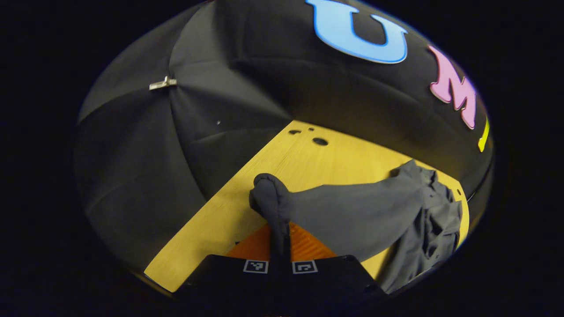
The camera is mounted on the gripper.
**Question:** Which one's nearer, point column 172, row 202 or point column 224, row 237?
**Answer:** point column 224, row 237

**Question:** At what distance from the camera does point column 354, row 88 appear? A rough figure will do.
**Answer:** roughly 342 mm

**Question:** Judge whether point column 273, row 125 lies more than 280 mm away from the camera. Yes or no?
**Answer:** yes

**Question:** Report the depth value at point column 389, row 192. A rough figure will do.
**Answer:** roughly 238 mm

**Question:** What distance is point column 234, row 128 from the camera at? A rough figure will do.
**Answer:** roughly 531 mm

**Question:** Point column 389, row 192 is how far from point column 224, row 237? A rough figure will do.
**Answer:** roughly 333 mm

